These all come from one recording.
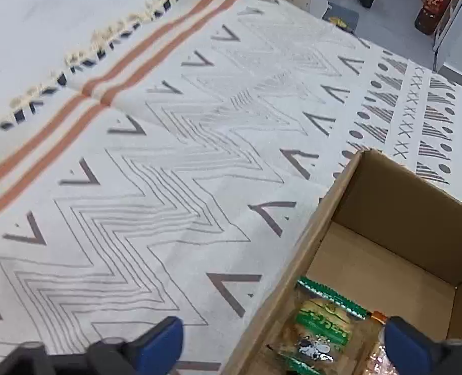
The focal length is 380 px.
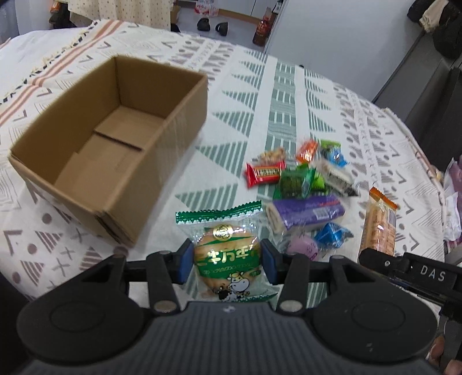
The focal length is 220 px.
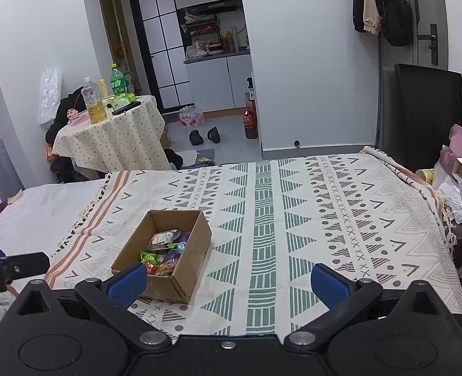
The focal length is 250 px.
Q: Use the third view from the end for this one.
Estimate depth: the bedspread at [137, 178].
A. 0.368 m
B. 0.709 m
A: A. 0.368 m
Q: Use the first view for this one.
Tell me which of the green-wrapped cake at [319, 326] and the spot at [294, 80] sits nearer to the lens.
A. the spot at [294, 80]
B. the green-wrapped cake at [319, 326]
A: B. the green-wrapped cake at [319, 326]
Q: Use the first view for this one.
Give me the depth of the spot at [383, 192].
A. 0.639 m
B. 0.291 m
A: B. 0.291 m
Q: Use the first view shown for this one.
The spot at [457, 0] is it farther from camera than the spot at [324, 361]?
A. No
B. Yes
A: B. Yes
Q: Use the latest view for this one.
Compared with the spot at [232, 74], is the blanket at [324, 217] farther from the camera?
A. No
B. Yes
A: A. No
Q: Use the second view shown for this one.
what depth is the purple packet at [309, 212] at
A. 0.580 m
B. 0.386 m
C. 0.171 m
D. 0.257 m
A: D. 0.257 m
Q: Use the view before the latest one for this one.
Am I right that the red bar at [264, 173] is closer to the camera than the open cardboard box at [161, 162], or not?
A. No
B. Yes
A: A. No
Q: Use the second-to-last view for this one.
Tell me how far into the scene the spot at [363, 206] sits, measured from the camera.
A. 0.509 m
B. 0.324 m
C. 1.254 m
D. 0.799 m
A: B. 0.324 m
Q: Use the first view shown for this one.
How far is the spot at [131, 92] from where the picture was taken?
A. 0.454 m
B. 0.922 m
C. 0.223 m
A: A. 0.454 m
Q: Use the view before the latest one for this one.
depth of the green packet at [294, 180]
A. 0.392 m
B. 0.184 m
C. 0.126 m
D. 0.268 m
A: D. 0.268 m
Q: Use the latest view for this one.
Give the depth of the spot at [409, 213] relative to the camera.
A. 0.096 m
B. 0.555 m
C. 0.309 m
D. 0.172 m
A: B. 0.555 m
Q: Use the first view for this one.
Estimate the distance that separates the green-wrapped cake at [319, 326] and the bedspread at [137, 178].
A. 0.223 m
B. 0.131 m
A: A. 0.223 m
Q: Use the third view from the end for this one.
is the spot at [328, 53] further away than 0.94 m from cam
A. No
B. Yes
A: A. No
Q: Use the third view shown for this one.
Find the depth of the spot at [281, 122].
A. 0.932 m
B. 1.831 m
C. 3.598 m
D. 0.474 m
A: B. 1.831 m
